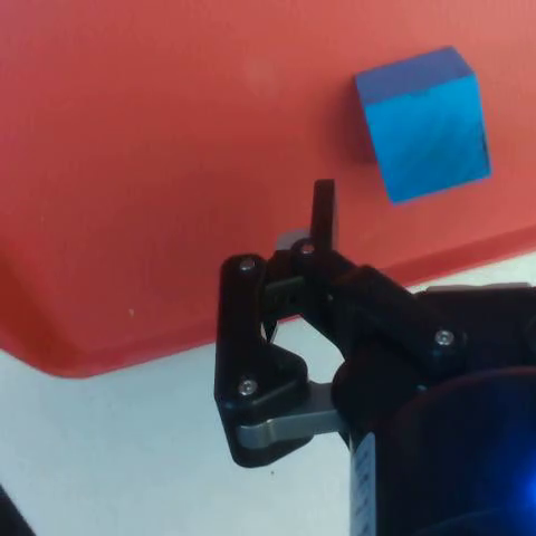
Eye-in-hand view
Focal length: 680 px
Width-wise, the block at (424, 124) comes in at 0.05 meters.
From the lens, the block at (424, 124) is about 0.29 meters away.
